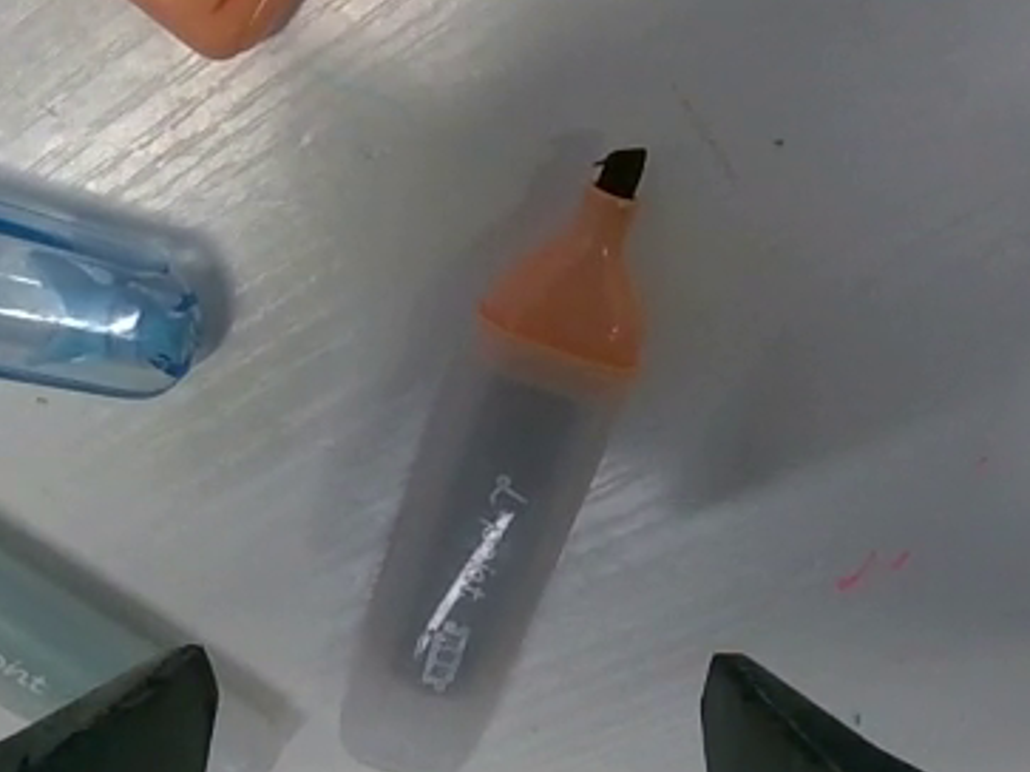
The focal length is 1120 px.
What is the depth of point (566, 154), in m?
0.144
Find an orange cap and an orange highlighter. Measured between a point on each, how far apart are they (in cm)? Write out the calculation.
Orange cap: pixel (568, 305), depth: about 14.4 cm
Orange highlighter: pixel (517, 435), depth: about 15.8 cm
Gap in the image plane: about 1.7 cm
Depth gap = 15.8 - 14.4 = 1.4 cm
Distance = sqrt(gap in the image plane^2 + depth gap^2) = sqrt(1.7^2 + 1.4^2) = 2.2 cm
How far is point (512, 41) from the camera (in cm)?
13.8
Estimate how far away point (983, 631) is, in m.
0.177
